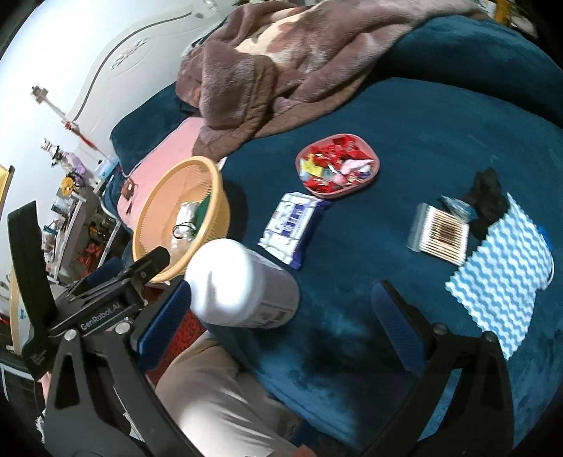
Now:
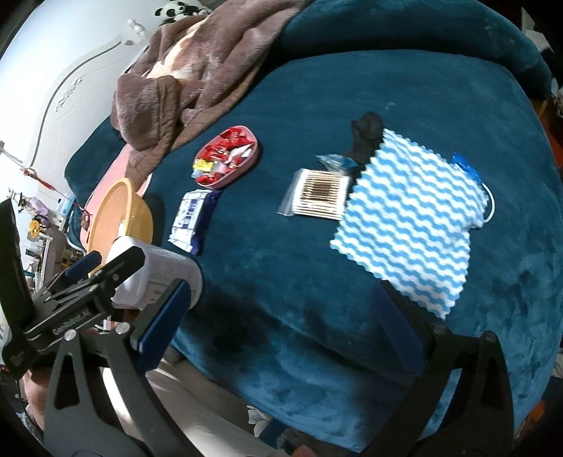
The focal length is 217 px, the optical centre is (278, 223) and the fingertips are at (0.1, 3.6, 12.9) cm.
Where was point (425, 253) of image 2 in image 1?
[509, 306]
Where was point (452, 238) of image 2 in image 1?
[528, 296]
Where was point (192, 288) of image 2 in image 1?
[289, 307]
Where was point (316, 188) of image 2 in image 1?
[443, 230]
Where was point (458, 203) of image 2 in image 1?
[539, 269]
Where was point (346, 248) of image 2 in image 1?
[458, 291]
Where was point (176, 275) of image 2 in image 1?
[283, 294]
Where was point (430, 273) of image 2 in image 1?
[509, 322]
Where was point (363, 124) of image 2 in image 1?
[488, 180]
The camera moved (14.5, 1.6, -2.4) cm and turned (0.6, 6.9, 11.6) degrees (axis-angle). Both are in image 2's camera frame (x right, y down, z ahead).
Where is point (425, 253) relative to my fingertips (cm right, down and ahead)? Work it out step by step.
Match in image 1: (509, 306)
Lens distortion: too large to triangulate
Depth ≈ 20.2 cm
Right of the camera ≈ 16.6 cm
Down from the camera ≈ 3.4 cm
From the fingertips = (right, down, depth) − fingertips = (16.6, 3.4, 20.2) − (0.1, 3.6, 12.9) = (16.5, -0.2, 7.3) cm
Would closing now pinch that exact spot? no
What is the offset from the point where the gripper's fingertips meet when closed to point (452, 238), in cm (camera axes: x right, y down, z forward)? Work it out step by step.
Match in image 1: (528, 296)
Lens distortion: too large to triangulate
Depth ≈ 18.4 cm
Right of the camera ≈ 19.6 cm
Down from the camera ≈ 1.7 cm
From the fingertips = (right, down, depth) − fingertips = (19.6, 1.7, 18.4) − (0.1, 3.6, 12.9) = (19.5, -1.9, 5.5) cm
Would closing now pinch that exact spot? no
